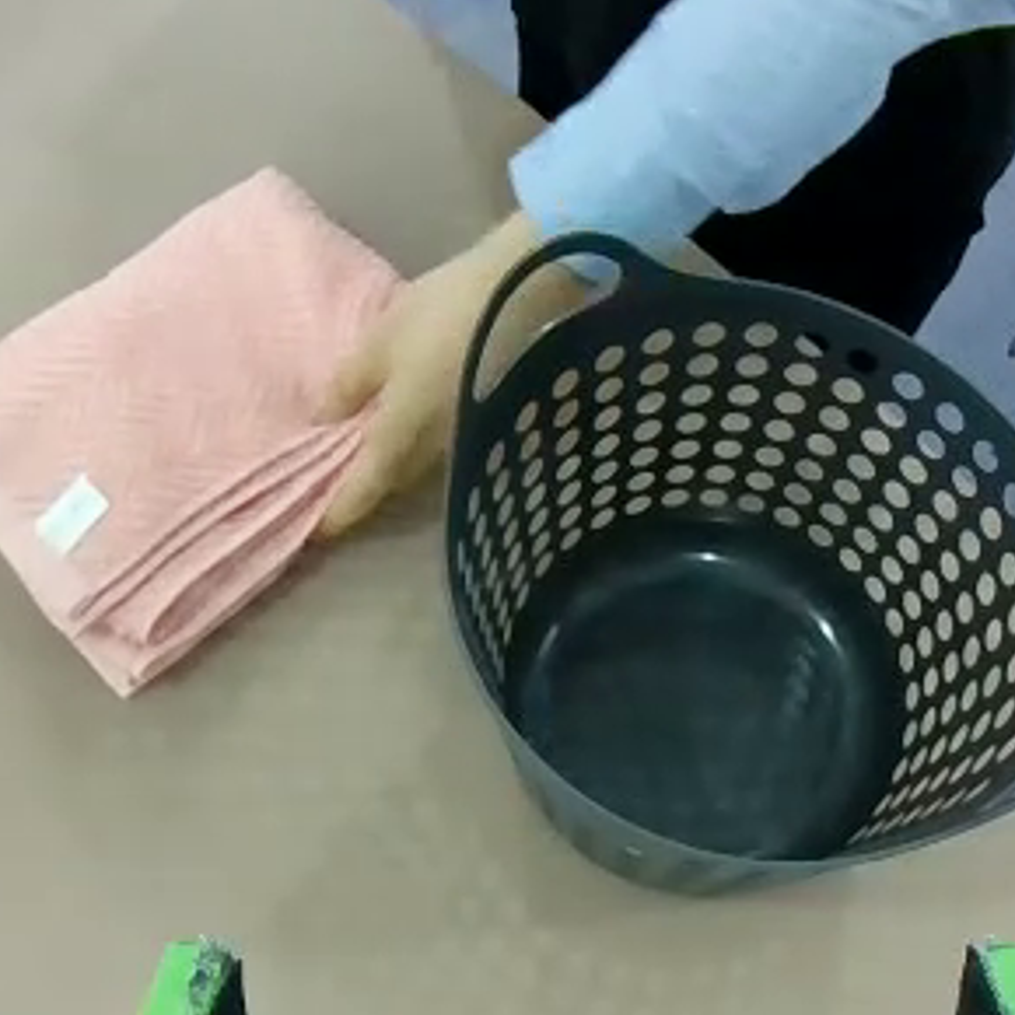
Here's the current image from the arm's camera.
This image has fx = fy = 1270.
Operator: Which direction, right or left, gets the small white tag at (78, 509) over to the basket at (785, 631)?
Robot: right
Operator: Given a maximum jaw aperture of 12cm, is the towel at (131, 442) too wide to be grasped between the jaws? Answer yes or no.
Robot: yes
Operator: In the image, does the basket at (785, 631) appear up or down from the towel at (131, 442)?
Robot: down
Operator: In the wrist camera image, does the basket at (785, 631) need to be moved right or left to be at the towel at (131, 442)?
Robot: left
